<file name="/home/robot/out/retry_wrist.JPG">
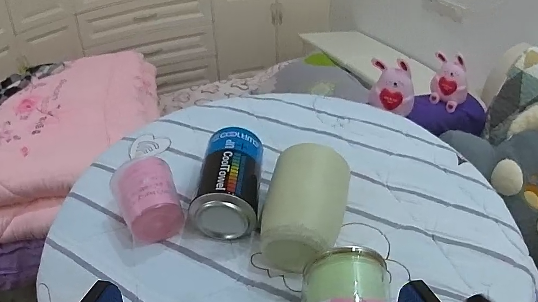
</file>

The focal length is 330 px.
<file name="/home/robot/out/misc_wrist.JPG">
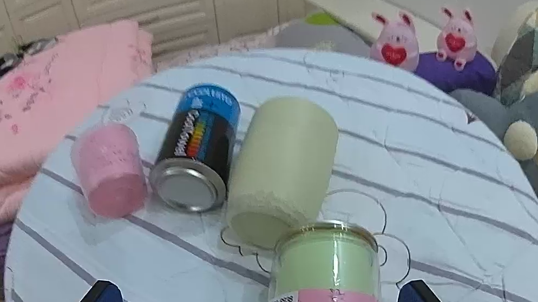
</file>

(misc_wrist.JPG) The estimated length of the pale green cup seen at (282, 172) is 123 mm.
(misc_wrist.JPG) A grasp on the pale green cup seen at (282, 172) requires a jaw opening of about 70 mm.
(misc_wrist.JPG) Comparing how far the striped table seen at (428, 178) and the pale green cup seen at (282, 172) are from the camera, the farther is the striped table.
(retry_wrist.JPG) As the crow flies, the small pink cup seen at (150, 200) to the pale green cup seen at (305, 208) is 140 mm.
